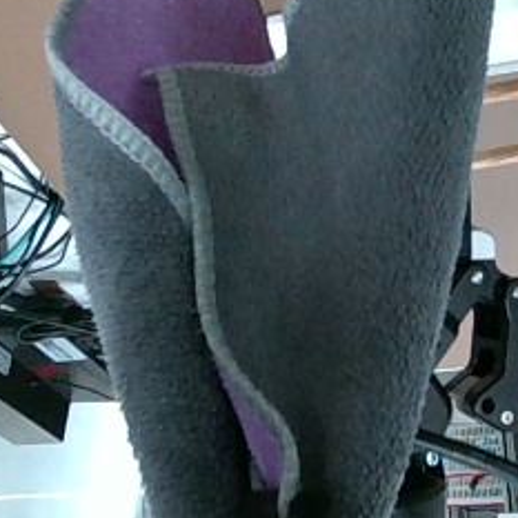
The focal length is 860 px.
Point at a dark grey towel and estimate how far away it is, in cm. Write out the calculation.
Location: (323, 158)
Edges: (70, 205), (463, 205)
Apparent size = 463 - 70 = 393 px
Real size ≈ 7.7 cm
Distance = focal length × real size / apparent size = 860 × 7.7 / 393 = 16.8 cm
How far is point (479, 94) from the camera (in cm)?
17.2
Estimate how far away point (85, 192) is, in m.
0.17
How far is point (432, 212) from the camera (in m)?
0.17
